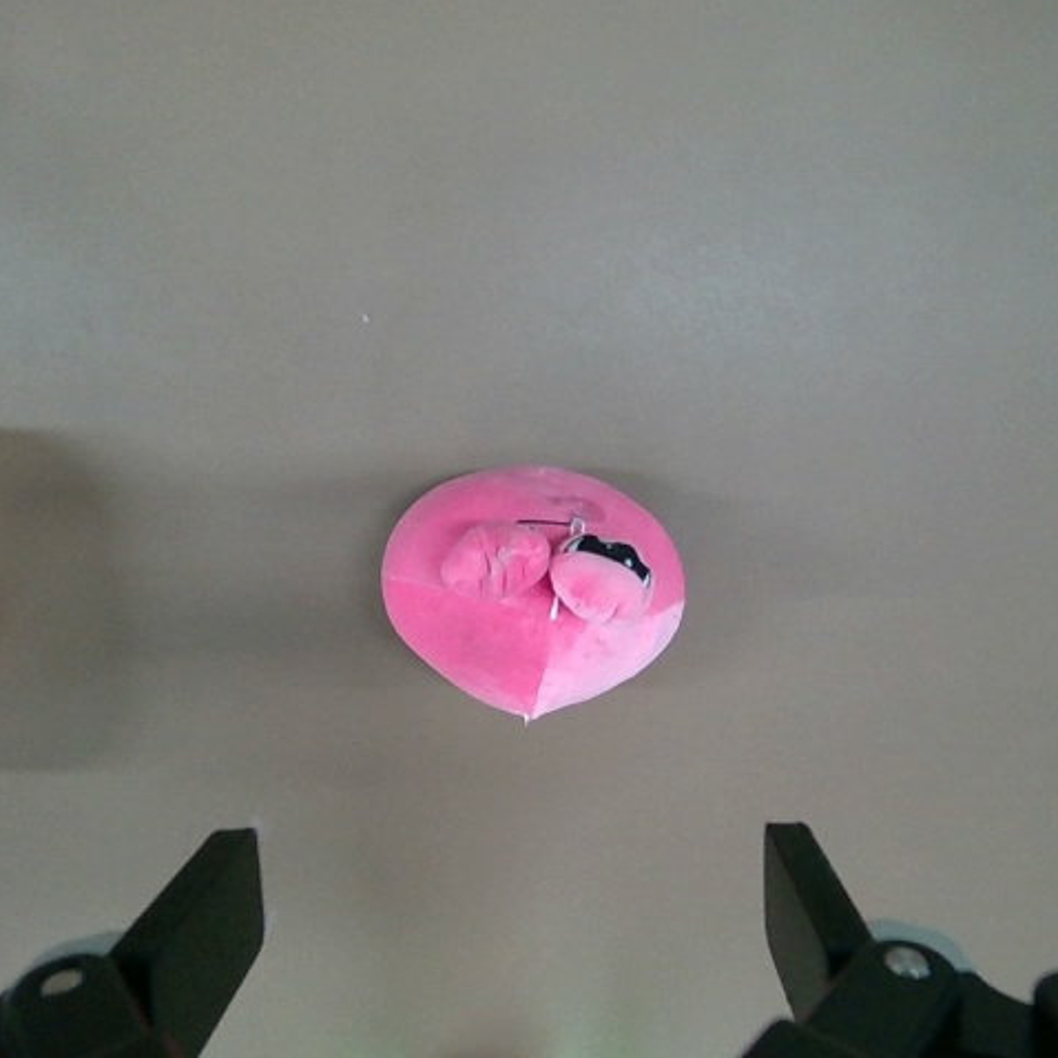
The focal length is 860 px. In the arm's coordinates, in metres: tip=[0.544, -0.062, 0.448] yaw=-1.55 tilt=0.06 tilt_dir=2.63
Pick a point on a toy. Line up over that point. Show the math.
Toy: at (532, 581)
Spot straight below the gripper: (560, 548)
Gap right in the picture ≈ -0.015 m
Gap up in the picture ≈ -0.017 m
Picture right, in the arm's axes = (cos(yaw), sin(yaw)) = (cos(-1.55), sin(-1.55)) = (0.021, -1.000)
Picture up, in the arm's axes = (-sin(yaw), cos(yaw)) = (1.000, 0.021)
Move = gap right * picture right + gap up * picture up = -0.015 * (0.021, -1.000) + (-0.017) * (1.000, 0.021) = (-0.017, 0.015) m
Target = tip + move = (0.544, -0.062) + (-0.017, 0.015) = (0.527, -0.047) m
Distance to move = sqrt((-0.017)^2 + 0.015^2) = 0.023 m
Lined up before the move (within 0.02 m)? 0.023 >= 0.02, so no
